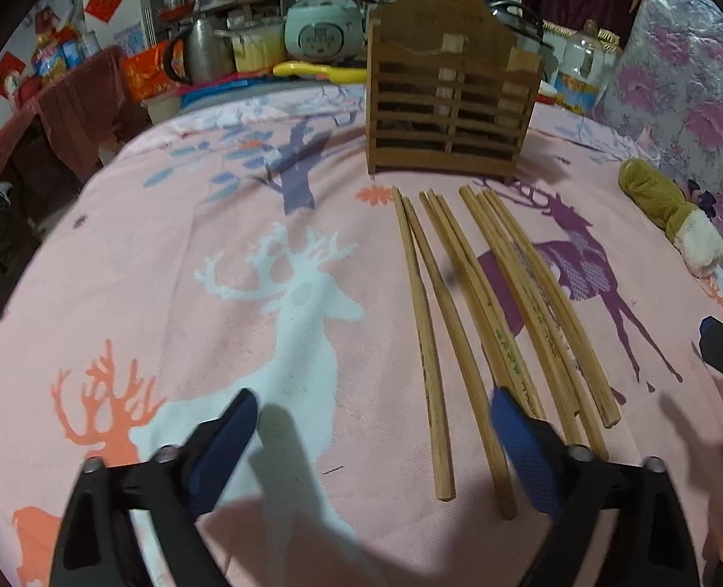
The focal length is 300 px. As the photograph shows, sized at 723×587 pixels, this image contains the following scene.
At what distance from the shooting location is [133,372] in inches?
5.08

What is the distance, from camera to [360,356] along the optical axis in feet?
0.468

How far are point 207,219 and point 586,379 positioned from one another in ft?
0.911

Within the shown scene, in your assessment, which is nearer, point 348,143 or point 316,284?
point 316,284

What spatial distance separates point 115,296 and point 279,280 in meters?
0.127

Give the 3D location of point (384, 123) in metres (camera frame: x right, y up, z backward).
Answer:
(0.017, 0.141, -0.222)

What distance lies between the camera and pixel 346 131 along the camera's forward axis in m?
0.295

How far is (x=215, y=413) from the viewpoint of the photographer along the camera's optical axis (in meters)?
0.121

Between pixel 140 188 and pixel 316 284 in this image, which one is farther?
pixel 140 188

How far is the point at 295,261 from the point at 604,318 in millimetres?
208

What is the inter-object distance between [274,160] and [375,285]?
170 millimetres

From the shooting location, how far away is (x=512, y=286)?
171mm

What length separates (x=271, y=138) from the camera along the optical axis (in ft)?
0.981

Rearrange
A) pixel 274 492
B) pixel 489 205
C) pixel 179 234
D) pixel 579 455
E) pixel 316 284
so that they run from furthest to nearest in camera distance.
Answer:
1. pixel 489 205
2. pixel 179 234
3. pixel 316 284
4. pixel 274 492
5. pixel 579 455

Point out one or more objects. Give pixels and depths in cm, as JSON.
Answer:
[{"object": "empty wooden holder", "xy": [449, 99], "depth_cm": 20.1}]

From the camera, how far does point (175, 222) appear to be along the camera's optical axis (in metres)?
0.208

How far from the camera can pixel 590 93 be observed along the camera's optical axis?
431mm

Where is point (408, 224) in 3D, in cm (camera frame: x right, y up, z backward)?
(3.2, 4.8, -20.4)
